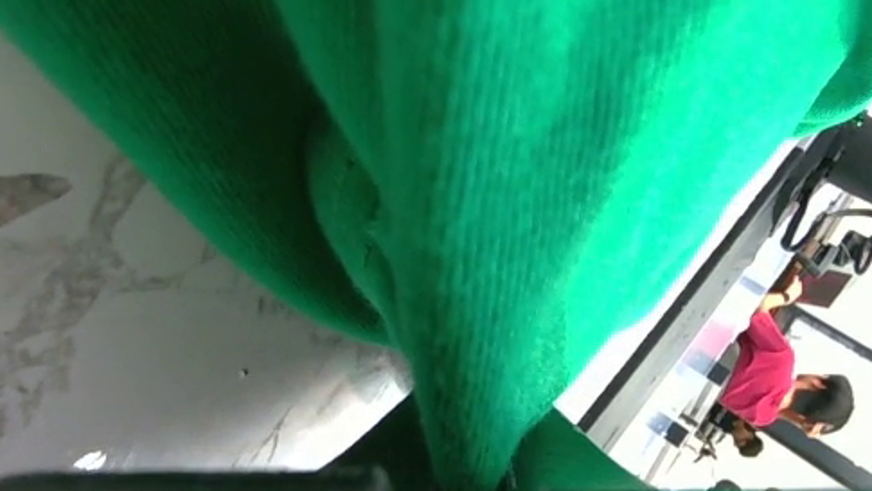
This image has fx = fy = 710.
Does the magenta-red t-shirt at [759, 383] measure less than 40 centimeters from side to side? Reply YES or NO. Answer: YES.
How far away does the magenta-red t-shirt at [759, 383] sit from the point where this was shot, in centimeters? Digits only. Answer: 265.7
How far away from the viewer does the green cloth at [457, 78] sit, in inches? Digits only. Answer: 2.3
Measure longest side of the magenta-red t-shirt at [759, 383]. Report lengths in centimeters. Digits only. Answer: 38.7
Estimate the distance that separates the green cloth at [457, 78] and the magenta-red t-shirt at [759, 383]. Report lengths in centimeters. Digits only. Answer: 284.0
